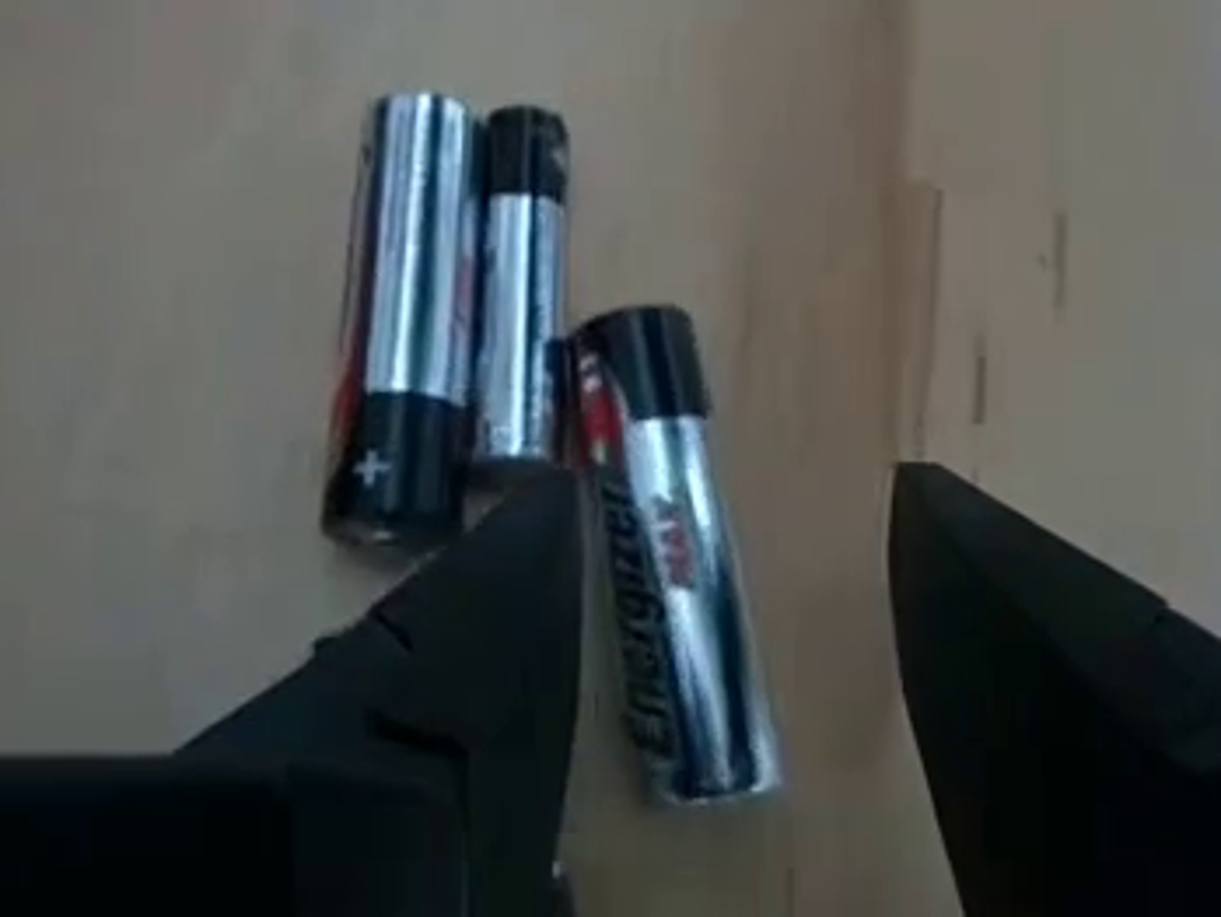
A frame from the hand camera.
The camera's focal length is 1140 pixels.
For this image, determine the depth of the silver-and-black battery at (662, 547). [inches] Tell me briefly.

The silver-and-black battery at (662, 547) appears at a camera distance of 4.4 inches.

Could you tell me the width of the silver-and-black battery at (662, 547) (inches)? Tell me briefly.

The span of the silver-and-black battery at (662, 547) from edge to edge is 0.5 inches.

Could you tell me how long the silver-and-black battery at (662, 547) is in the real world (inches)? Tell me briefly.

End to end, the silver-and-black battery at (662, 547) spans about 1.9 inches.

